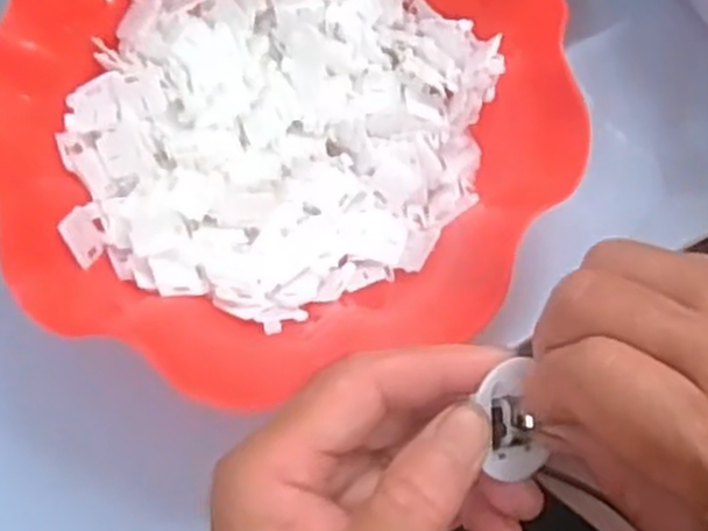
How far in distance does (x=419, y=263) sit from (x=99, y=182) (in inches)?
5.13

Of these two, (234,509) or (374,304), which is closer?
(234,509)

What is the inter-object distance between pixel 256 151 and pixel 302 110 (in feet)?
0.085

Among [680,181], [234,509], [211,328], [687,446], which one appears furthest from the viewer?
[680,181]

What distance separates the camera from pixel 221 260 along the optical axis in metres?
0.373

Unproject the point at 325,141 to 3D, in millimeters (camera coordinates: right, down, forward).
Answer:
(-12, -53, 395)

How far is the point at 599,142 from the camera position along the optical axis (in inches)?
15.98

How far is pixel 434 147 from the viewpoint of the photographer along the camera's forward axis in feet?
1.280

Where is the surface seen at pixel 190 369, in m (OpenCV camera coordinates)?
(-0.056, 0.035, 0.331)

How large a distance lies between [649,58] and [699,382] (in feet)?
0.821

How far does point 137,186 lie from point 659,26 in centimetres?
24.5

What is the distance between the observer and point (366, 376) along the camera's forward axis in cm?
25.2

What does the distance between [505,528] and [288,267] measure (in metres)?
0.160

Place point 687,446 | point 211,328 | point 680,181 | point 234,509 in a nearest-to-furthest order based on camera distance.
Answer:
point 687,446
point 234,509
point 211,328
point 680,181

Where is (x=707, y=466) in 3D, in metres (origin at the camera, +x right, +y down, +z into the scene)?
(0.076, 0.043, 0.197)

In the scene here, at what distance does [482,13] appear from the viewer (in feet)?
1.266

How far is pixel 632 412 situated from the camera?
0.208m

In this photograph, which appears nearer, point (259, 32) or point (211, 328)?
point (211, 328)

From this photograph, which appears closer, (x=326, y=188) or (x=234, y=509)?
(x=234, y=509)

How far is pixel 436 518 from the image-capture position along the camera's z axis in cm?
23.3

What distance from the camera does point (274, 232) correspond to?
1.279 ft

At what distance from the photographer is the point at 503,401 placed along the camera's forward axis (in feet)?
0.848

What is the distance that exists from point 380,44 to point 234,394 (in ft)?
0.531
